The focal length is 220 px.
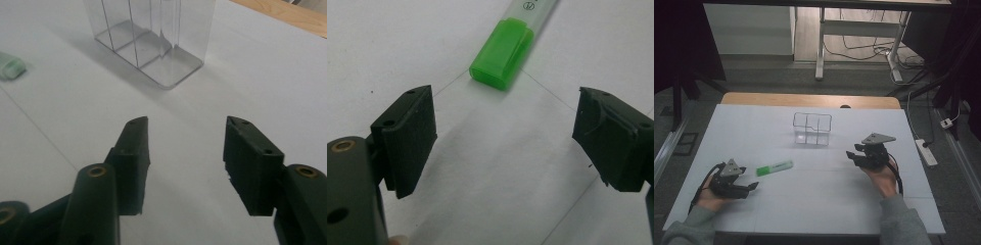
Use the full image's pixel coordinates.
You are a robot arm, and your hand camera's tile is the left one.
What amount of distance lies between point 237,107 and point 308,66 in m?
0.103

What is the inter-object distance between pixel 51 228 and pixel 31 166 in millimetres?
132

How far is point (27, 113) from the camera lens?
200mm

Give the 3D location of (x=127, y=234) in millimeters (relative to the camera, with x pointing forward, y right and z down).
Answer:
(142, -23, 72)

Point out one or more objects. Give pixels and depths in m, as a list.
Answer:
- organizer (155, 35): 0.174 m

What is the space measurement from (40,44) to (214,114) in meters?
0.217

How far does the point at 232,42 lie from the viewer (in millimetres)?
259

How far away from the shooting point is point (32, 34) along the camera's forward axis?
274 mm

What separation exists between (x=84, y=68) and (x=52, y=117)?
0.217 ft

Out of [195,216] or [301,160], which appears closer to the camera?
[195,216]

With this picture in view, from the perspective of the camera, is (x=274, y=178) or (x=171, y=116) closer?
(x=274, y=178)

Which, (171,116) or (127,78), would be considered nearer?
(171,116)

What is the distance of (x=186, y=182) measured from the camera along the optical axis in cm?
16.1

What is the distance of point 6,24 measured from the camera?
0.289 metres

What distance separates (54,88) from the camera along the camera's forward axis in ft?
0.717

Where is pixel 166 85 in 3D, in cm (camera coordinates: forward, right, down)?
(21.5, 0.4, -3.6)

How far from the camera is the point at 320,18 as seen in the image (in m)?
0.323

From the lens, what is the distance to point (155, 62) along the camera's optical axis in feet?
0.659
